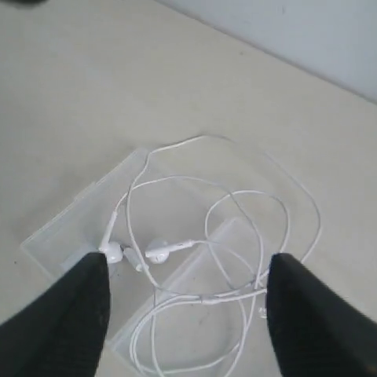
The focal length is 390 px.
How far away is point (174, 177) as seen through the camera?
0.999ft

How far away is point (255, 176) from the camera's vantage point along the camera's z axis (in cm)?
30.1

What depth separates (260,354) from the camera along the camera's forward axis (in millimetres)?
232

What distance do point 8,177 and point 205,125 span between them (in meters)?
0.168

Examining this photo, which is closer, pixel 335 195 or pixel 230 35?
pixel 335 195

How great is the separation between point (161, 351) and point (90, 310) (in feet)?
0.529

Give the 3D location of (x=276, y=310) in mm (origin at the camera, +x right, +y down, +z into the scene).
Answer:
(23, 32, 103)

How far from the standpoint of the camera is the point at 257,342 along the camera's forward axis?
0.773 ft

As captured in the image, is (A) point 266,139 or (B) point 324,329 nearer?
(B) point 324,329

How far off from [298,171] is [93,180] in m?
0.161

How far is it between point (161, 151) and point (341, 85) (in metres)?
0.176

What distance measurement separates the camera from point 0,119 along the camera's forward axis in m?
0.350

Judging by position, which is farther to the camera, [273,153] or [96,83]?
[96,83]

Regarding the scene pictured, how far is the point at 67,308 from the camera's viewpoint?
0.277 ft

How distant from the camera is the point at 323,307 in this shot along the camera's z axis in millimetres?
87

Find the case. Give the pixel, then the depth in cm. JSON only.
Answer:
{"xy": [72, 228], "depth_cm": 28.6}

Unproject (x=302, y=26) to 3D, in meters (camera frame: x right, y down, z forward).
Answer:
(0.099, -0.140, 0.332)

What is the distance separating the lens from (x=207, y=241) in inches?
10.60
